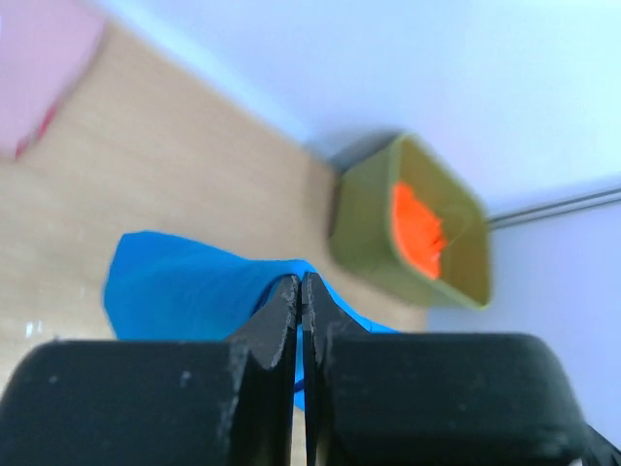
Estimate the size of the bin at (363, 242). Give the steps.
Actual size ≈ 41.5 cm
Opposite edges: (346, 171), (485, 304)
Size in pixels = √((485 − 346)² + (304 − 171)²) = 192 px
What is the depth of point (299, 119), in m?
0.737
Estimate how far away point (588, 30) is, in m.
0.502
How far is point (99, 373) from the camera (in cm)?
3.2
